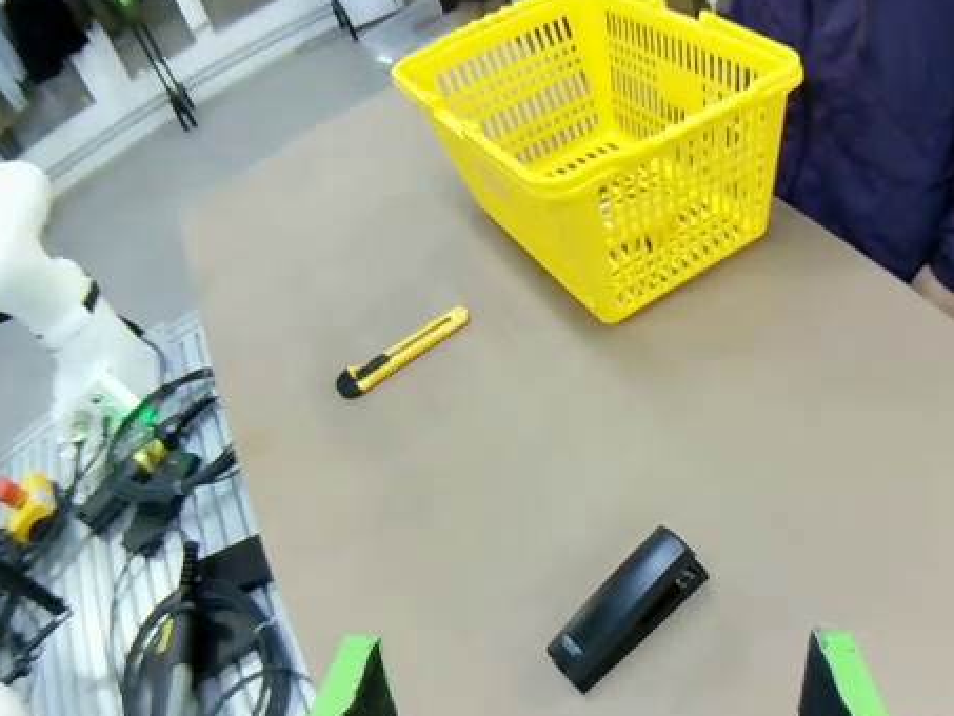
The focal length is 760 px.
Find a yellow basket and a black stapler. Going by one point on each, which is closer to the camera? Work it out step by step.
Yellow basket: at (611, 125), depth ≈ 85.9 cm
Black stapler: at (658, 578), depth ≈ 47.4 cm
Compare the depths: 47.4 < 85.9
Closer to the camera: black stapler
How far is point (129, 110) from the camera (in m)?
3.461
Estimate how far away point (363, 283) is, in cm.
81.1
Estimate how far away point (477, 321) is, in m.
0.730
